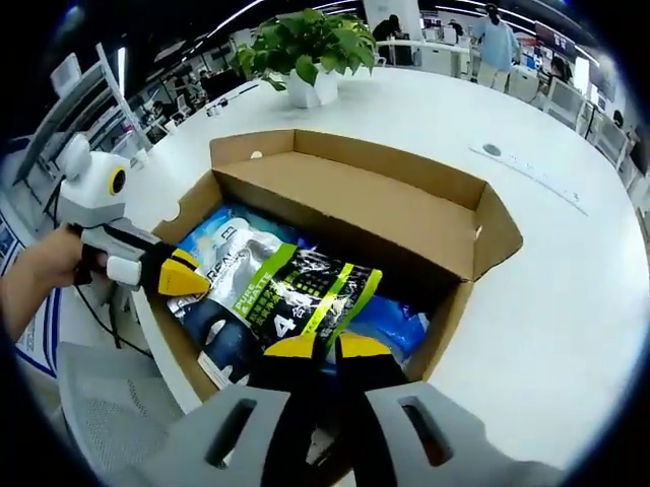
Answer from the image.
Estimate how far from the lens the spot at (266, 281) is. In meters, please. No need to be exact. Just the number. -> 0.15
Checking: how far is the spot at (379, 332) from my camera right now, in meters? No need to be exact. Just the number. -> 0.13
Give me the direct distance from the spot at (159, 327) to the spot at (472, 256). In meters, please. No need to be exact. Just the number. -> 0.24
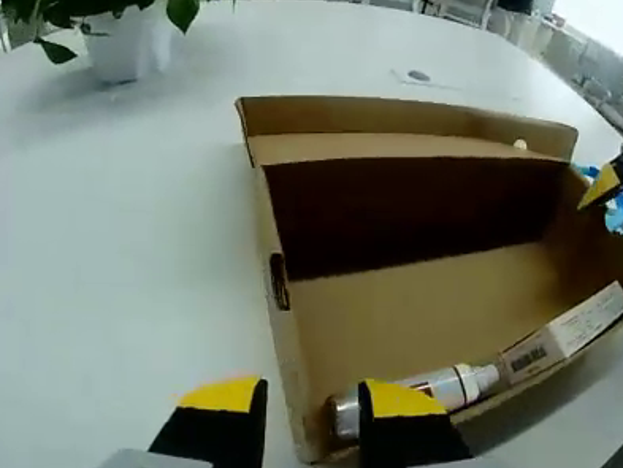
Estimate how far from the lens the spot at (328, 134) is. In meters, please. No need to be exact. Just the number. -> 0.32
Checking: how far is the spot at (452, 11) from my camera right now, in meters? No need to be exact. Just the number. -> 2.44
Give me the direct distance from the spot at (328, 134) to the spot at (523, 140). In meters, please. No need to be exact. Just the number. -> 0.22
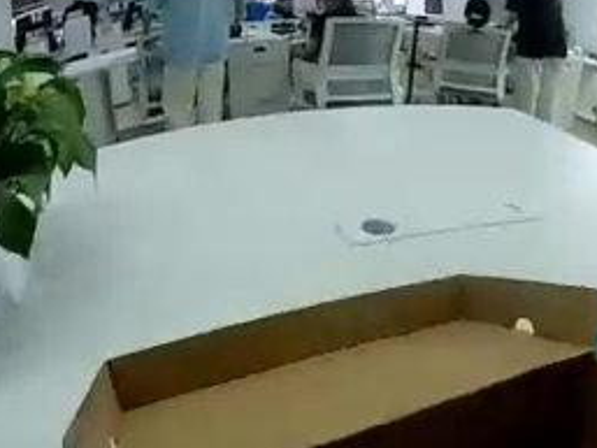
Estimate how far from the lens the spot at (112, 228) is. In meters, please. No need to be exact. Just the number. -> 0.63
Checking: how far is the spot at (3, 395) from my camera right now, in meters? No need to be exact. Just the number. -> 0.37
Give me the direct distance from the spot at (112, 228) to the spot at (133, 114). In meters, please. No need to be exact. Just the number. -> 2.81
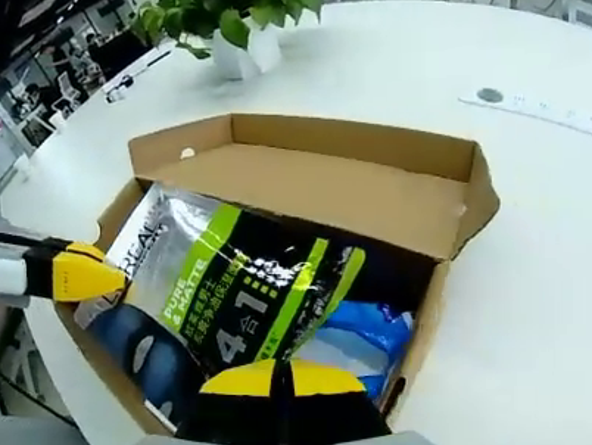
Estimate how far from the lens the spot at (432, 105) is. In meters, please. No need to be exact. Just the number. -> 0.36
Checking: how far is the spot at (382, 64) from my camera right now, in meters? No need to be exact. Just the number. -> 0.47
Give me the direct distance from the spot at (134, 301) to the spot at (357, 239). In meters, please. No need to be exact. Just the number. -> 0.14
